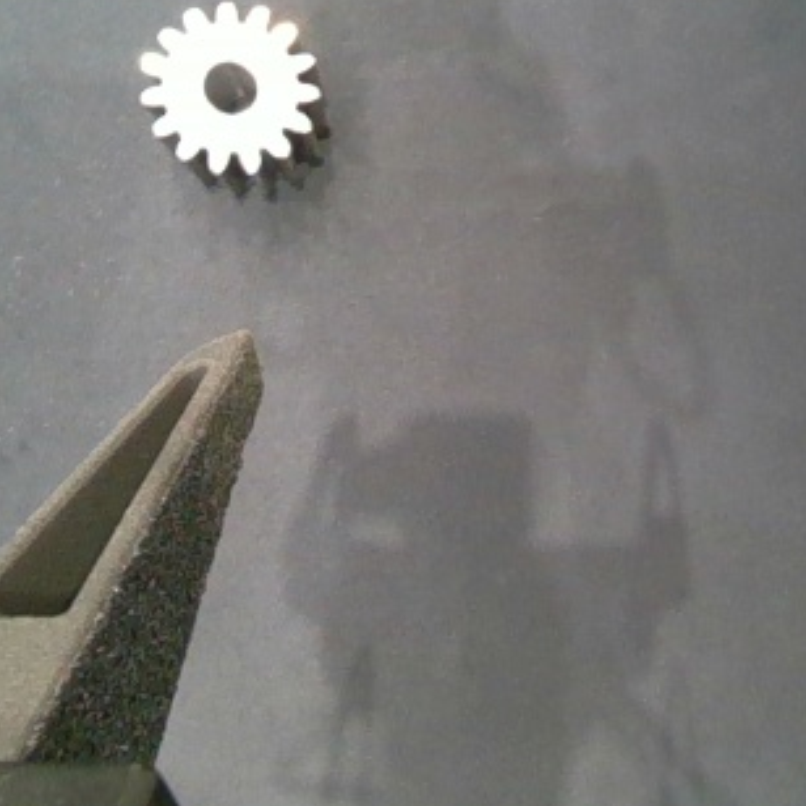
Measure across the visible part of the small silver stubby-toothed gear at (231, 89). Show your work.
Real size ~ 4.8 cm
Endpoints: (142, 95), (311, 84)
Size in the image = sqrt((311 - 142)**2 + (95 - 84)**2) = 169 px
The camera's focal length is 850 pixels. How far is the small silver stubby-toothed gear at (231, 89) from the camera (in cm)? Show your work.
Depth = focal length * real size / size in the image = 850 * 4.8 / 169 = 24.1 cm
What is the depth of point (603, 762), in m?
0.281
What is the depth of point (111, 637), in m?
0.079
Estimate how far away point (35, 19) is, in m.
0.267
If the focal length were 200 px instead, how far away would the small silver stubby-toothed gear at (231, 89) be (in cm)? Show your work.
Depth = focal length * real size / size in the image = 200 * 4.8 / 169 = 5.7 cm
